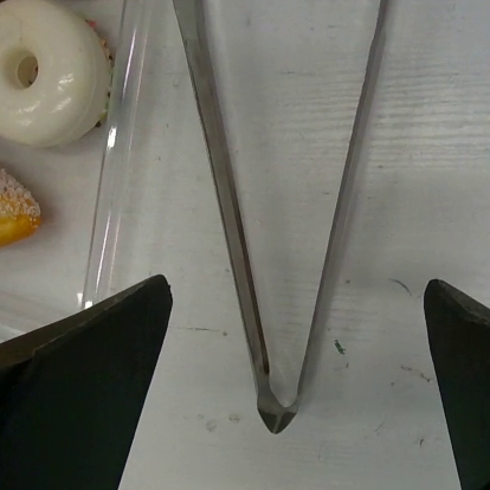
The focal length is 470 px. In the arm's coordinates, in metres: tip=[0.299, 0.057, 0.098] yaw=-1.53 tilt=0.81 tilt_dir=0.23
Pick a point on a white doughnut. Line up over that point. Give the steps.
White doughnut: at (24, 36)
Going straight down, the gripper lands at: (336, 254)
Gap right in the image: about -0.140 m
Gap up in the image: about 0.101 m
Image right, in the arm's axes = (cos(yaw), sin(yaw)) = (cos(-1.53), sin(-1.53)) = (0.041, -0.999)
Image up, in the arm's axes = (-sin(yaw), cos(yaw)) = (0.999, 0.041)
Move = gap right * image right + gap up * image up = -0.140 * (0.041, -0.999) + 0.101 * (0.999, 0.041) = (0.095, 0.144) m
New position = tip + move = (0.299, 0.057) + (0.095, 0.144) = (0.394, 0.201) m
Distance to move = sqrt(0.095^2 + 0.144^2) = 0.173 m
Lined up before moving (within 0.02 m)? 0.173 >= 0.02, so no
